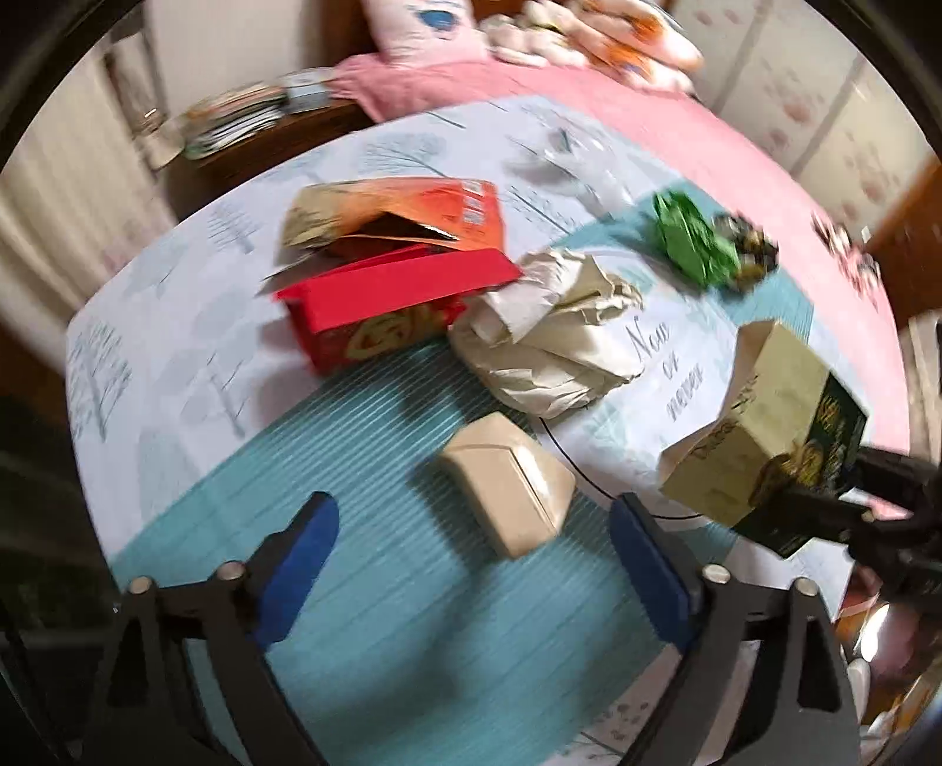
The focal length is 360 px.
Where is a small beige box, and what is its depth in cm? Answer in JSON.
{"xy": [506, 482], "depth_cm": 14.1}
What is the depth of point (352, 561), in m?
0.144
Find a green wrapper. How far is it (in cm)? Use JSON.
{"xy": [695, 241], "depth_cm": 21.6}
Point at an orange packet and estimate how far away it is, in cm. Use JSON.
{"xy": [411, 213], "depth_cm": 18.4}
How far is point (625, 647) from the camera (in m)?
0.139
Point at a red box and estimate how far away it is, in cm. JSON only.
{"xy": [383, 307], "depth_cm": 12.6}
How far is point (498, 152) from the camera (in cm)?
28.1
